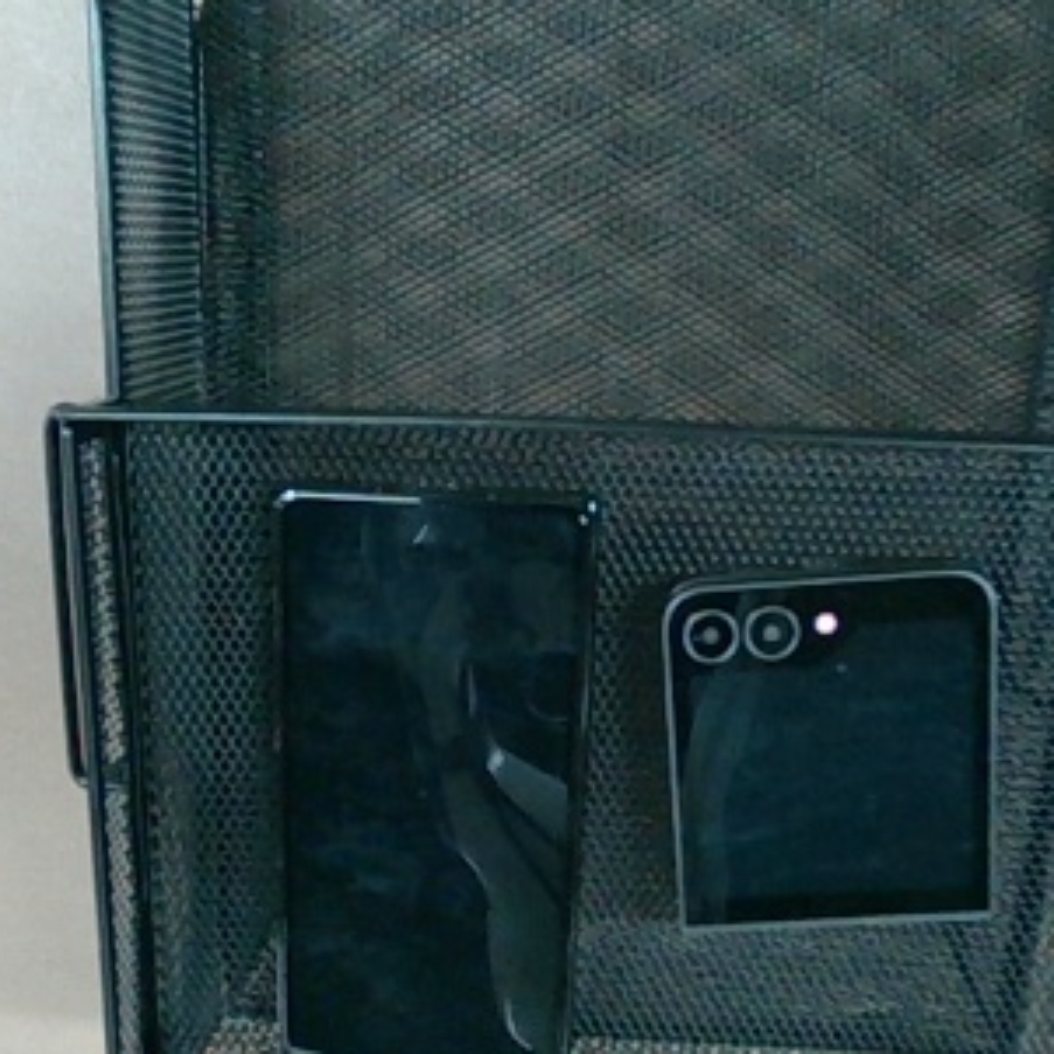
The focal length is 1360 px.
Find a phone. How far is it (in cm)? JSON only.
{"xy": [428, 611], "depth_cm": 29.8}
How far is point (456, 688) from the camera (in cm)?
30.2
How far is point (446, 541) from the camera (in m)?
0.293
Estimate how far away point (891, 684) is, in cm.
29.5
